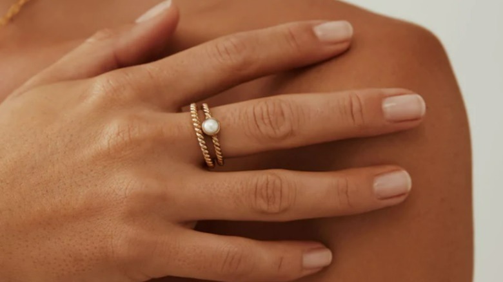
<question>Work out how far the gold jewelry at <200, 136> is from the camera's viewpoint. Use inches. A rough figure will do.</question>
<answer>12</answer>
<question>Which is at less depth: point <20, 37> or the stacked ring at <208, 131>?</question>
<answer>stacked ring at <208, 131></answer>
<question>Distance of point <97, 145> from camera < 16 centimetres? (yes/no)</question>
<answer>No</answer>
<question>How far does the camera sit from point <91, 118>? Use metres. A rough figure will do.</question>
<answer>0.32</answer>
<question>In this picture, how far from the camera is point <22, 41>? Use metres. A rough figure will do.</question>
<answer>0.37</answer>
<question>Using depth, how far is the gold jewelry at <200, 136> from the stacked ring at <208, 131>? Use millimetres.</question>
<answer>3</answer>
